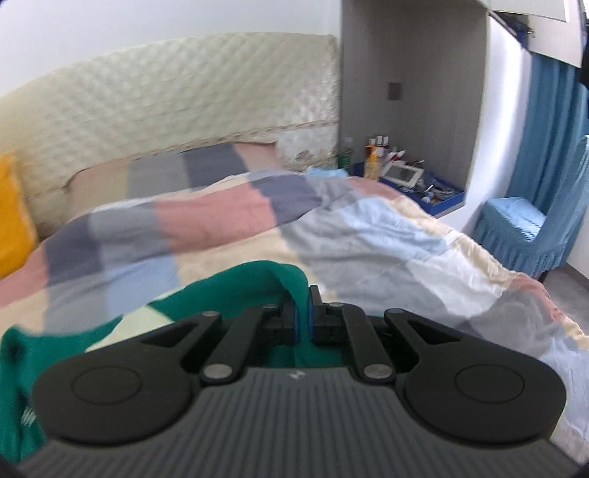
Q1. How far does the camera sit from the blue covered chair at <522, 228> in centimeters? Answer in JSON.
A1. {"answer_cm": 86.4}

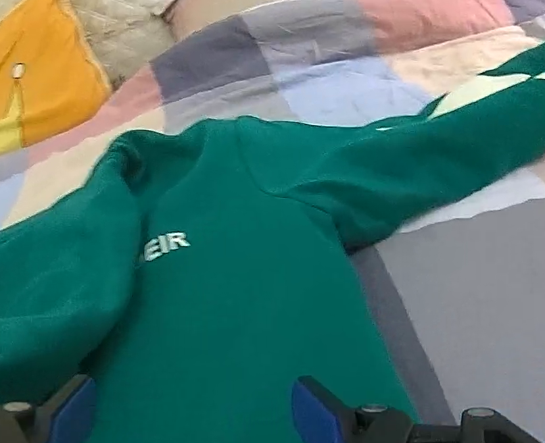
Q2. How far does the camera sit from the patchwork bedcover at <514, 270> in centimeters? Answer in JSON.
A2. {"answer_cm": 27.6}

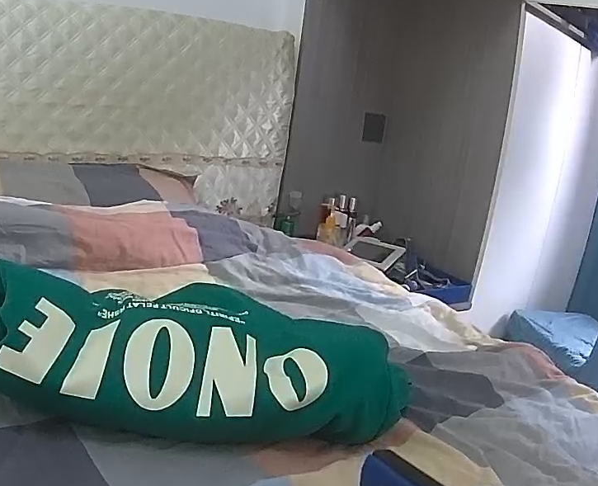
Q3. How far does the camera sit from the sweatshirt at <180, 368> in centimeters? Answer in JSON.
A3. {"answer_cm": 61.1}

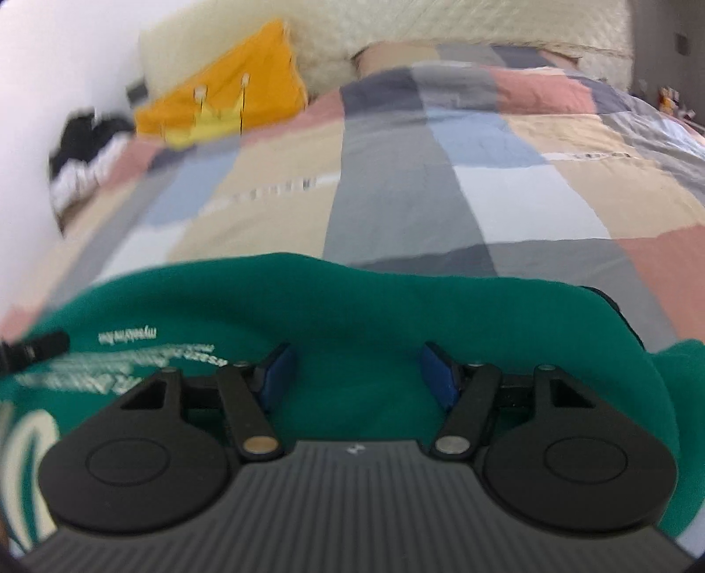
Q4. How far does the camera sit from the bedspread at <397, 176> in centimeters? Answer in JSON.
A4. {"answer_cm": 42.6}

